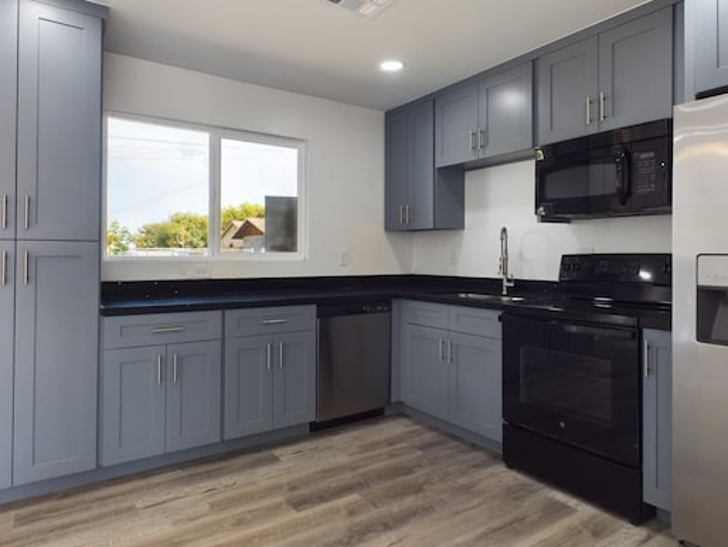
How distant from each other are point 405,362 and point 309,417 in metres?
0.82

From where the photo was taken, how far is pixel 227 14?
256 centimetres

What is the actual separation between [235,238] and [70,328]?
137 cm

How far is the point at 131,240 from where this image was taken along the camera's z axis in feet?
10.6

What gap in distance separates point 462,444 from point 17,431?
96.2 inches

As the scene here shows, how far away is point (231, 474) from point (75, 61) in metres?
2.32

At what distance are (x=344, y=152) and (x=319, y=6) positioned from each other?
165cm

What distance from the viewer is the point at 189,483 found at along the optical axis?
2.61m

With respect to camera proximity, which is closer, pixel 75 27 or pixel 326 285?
pixel 75 27

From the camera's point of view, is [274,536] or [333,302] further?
[333,302]

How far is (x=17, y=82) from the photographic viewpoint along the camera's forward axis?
235 cm

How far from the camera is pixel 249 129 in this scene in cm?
360

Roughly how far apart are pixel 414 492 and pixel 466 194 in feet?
7.65

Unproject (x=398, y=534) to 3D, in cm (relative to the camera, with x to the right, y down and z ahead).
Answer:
(15, 114, 209)

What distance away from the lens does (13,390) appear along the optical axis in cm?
235

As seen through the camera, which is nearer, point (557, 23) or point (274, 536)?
point (274, 536)

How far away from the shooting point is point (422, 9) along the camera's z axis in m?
2.45

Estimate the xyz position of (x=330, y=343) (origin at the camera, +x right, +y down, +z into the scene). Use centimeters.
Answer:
(-22, 48, 330)

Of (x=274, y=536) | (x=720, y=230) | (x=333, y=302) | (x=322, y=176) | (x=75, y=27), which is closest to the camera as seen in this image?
(x=720, y=230)

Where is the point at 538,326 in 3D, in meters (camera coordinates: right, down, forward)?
(0.94, 0.29, 2.54)

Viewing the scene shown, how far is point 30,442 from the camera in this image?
2389 mm

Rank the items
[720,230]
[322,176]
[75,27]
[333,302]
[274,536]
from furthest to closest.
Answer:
[322,176], [333,302], [75,27], [274,536], [720,230]

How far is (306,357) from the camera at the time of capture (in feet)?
10.5
